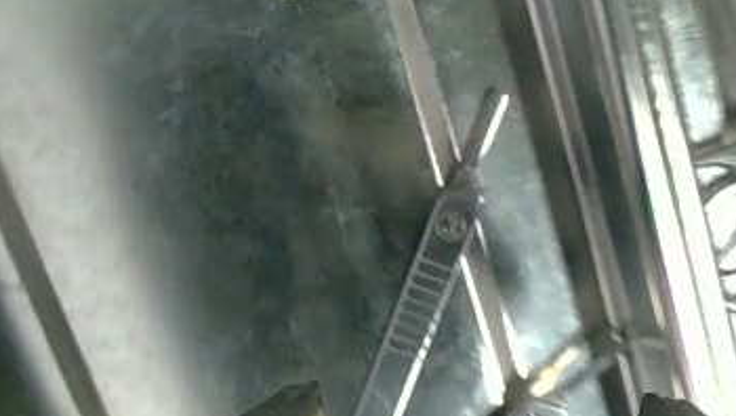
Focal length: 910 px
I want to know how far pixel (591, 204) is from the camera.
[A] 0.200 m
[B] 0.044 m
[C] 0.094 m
A
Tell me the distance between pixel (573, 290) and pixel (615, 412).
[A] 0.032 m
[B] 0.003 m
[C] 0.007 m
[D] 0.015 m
A
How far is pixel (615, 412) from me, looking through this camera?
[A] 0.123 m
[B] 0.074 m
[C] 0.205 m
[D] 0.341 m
C
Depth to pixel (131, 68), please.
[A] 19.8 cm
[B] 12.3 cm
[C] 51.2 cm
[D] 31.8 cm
A
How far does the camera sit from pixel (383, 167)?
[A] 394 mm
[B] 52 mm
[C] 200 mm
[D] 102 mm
C
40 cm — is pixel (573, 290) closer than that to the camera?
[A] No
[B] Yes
B
